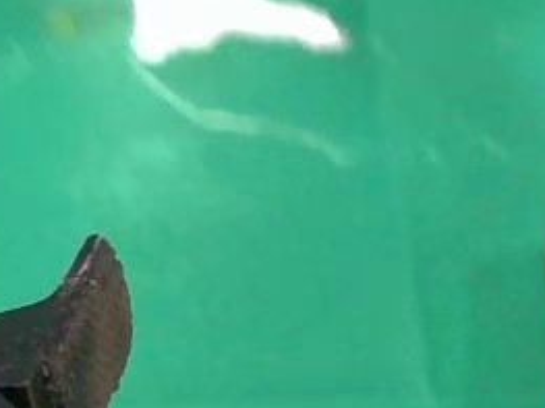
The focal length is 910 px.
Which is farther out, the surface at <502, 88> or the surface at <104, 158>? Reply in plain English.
It's the surface at <502, 88>.
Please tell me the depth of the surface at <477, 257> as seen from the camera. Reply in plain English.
It's 15.2 inches away.
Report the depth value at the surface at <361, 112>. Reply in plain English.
Close to 16.2 inches.
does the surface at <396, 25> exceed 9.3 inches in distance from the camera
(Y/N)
Y
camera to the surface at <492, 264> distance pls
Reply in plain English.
That's 15.2 inches.
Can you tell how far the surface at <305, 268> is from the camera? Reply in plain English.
14.4 inches.
